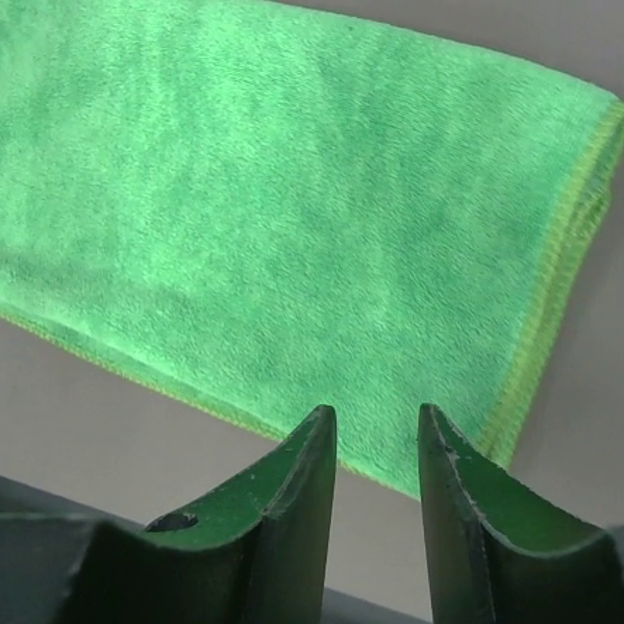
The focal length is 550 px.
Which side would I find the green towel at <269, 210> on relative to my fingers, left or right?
Easy: left.
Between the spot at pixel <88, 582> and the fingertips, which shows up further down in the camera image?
The spot at pixel <88, 582> is further down in the camera image.
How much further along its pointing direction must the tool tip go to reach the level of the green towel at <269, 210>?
Approx. 8.9 cm.
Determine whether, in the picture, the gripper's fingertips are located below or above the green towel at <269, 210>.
The gripper's fingertips appear below the green towel at <269, 210> in the picture.
